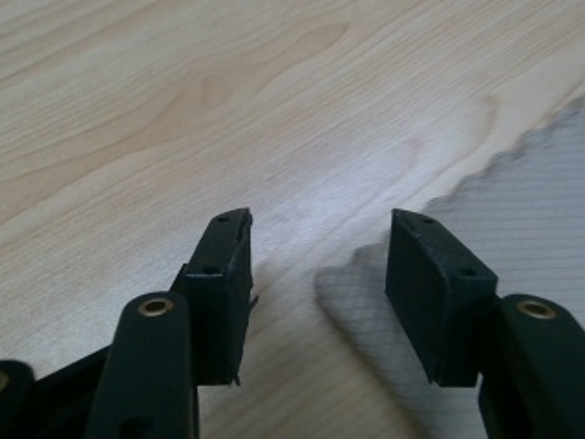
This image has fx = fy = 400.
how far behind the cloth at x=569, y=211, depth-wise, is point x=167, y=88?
Around 24 mm deeper.
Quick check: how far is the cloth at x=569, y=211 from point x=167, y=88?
They're about 140 mm apart.
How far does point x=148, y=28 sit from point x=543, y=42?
approx 152 mm
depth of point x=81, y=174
The depth is 132 mm.
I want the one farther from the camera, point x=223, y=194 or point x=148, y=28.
It would be point x=148, y=28.
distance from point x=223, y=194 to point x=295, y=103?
approx 43 mm
